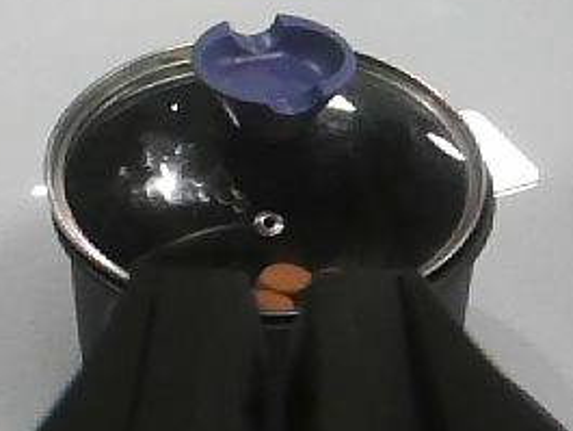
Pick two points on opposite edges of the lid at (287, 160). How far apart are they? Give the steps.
Actual size: about 16.9 cm
Endpoints: (46, 167), (478, 155)
Size in the image = sqrt((478 - 46)^2 + (167 - 155)^2) = 432 px
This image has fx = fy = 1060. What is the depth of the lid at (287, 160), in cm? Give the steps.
Depth = focal length * actual size / size in the image = 1060 * 16.9 / 432 = 41.5 cm
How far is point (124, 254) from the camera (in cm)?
37.3
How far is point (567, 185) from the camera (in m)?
0.556
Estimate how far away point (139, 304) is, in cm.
10.5
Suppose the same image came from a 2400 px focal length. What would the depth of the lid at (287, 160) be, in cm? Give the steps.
Depth = focal length * actual size / size in the image = 2400 * 16.9 / 432 = 93.9 cm
